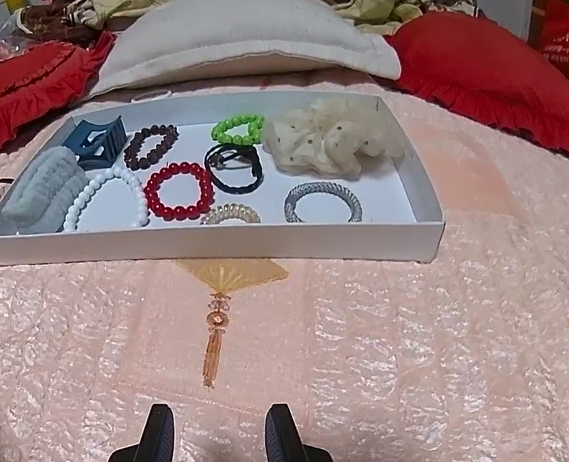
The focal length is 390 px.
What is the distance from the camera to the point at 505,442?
0.159m

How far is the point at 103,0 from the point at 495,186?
934 mm

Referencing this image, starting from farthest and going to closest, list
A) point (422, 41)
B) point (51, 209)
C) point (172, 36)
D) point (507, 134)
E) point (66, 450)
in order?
point (422, 41)
point (172, 36)
point (507, 134)
point (51, 209)
point (66, 450)

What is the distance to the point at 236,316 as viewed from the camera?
22.0cm

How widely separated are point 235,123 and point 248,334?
9.81 inches

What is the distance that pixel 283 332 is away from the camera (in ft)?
0.695

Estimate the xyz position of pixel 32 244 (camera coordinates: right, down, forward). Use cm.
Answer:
(-17.8, 0.2, 23.8)

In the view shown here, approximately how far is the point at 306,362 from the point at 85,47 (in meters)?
0.975

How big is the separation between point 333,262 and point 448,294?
0.078 m

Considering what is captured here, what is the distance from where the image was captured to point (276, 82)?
49.9 centimetres

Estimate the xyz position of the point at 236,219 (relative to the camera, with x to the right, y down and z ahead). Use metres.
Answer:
(-0.034, -0.008, 0.280)

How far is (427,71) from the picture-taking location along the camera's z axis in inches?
18.91

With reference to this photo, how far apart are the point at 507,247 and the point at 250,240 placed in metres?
0.196

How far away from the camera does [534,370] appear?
190mm

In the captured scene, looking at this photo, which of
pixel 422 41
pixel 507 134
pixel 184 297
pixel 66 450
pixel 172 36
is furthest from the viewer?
pixel 422 41

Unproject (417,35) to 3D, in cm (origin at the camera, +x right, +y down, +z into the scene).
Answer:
(20.8, -30.0, 51.7)

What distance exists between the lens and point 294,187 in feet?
1.016

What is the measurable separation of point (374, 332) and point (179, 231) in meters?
0.130

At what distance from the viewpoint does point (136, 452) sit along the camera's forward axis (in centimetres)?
8.0

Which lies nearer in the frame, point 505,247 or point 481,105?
point 505,247

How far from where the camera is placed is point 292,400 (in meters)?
0.181

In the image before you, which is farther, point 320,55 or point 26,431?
point 320,55

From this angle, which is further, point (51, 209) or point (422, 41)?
point (422, 41)
